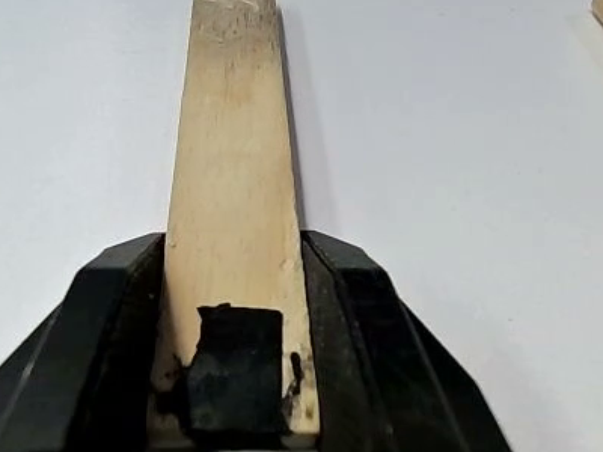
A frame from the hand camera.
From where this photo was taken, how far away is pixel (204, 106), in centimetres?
11.2 centimetres
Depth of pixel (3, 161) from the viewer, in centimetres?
10.7 centimetres
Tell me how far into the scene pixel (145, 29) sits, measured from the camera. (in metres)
0.145 metres
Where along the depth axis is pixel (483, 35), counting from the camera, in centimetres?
15.7 centimetres
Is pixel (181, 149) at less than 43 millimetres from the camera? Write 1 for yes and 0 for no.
0
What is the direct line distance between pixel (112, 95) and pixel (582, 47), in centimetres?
14.8 centimetres
